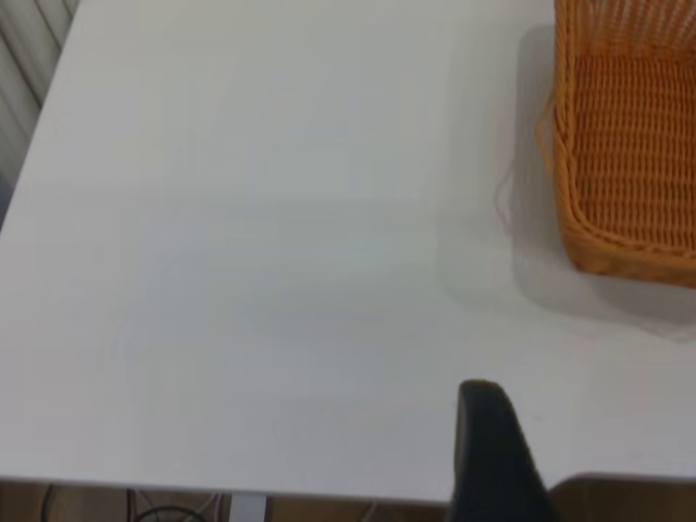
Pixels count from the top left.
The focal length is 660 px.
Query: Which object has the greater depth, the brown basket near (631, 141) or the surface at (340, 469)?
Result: the brown basket near (631, 141)
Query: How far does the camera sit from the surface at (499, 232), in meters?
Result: ~0.546 m
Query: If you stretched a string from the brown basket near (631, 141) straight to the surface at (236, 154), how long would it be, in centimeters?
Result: ~34.1 cm
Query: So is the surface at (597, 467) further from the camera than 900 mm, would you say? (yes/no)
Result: no
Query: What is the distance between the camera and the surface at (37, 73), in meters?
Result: ~0.664 m
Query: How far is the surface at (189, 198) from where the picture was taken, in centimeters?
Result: ~54.9 cm
